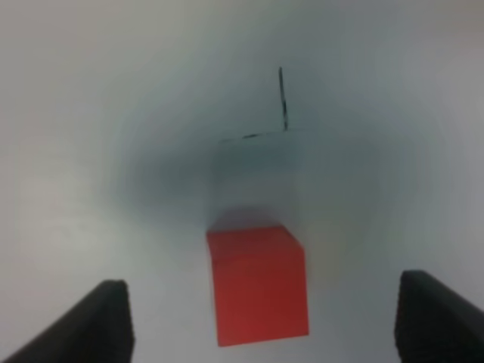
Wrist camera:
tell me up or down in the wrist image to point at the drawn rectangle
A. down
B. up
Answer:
B. up
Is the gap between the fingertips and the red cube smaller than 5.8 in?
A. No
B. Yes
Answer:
B. Yes
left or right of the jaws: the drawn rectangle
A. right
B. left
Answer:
A. right
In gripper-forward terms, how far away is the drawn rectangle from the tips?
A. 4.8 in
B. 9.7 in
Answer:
A. 4.8 in
